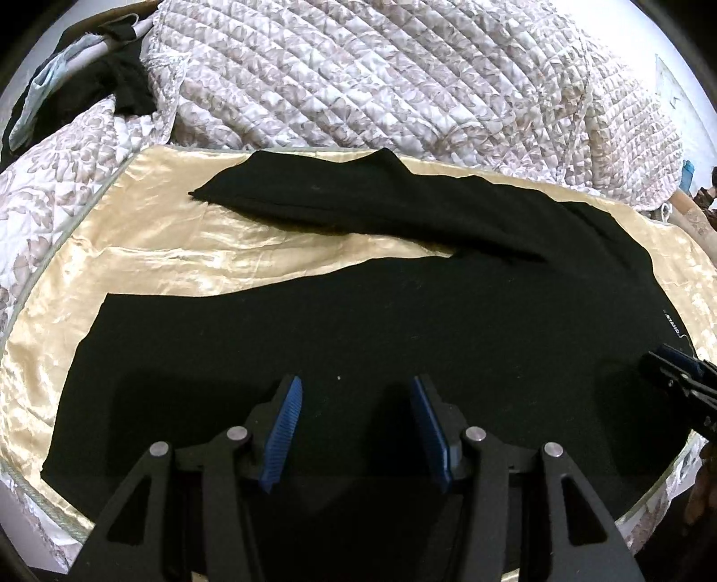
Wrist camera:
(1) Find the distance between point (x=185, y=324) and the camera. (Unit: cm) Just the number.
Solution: 14.5
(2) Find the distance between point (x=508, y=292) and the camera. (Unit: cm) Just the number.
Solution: 17.2
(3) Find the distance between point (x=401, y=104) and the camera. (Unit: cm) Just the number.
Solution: 34.3
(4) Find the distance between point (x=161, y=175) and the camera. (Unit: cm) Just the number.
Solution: 27.5
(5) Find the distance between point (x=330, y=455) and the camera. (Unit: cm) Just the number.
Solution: 10.4
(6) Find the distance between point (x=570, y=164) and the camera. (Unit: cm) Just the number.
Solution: 39.3
